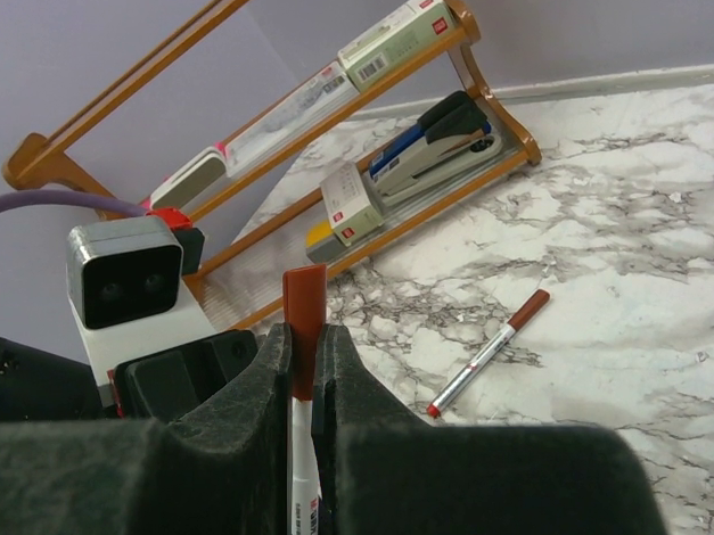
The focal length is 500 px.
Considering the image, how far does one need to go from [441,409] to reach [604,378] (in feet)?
0.408

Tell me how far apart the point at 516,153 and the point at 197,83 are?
1.668ft

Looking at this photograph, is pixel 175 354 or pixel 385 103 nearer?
pixel 175 354

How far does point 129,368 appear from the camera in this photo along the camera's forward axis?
7.42 inches

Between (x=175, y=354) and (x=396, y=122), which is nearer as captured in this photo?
(x=175, y=354)

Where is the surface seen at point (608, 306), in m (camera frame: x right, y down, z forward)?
(0.197, 0.031, 0.393)

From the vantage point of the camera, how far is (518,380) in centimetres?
39.4

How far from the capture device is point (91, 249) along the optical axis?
0.186 metres

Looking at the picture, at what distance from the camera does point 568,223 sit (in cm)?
46.5

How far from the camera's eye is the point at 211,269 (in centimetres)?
74.1

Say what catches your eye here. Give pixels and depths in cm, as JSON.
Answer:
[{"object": "slatted wooden rack", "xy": [37, 162], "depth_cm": 51.0}]

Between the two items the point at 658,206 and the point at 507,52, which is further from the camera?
the point at 507,52

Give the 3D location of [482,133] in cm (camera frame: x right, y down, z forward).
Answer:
(13.8, -14.8, 55.5)

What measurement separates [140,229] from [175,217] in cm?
3.4

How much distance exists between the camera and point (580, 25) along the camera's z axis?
0.539 m

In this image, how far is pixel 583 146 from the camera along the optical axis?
51.7 centimetres

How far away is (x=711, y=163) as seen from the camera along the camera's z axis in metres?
0.426

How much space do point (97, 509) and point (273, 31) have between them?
34.86 inches
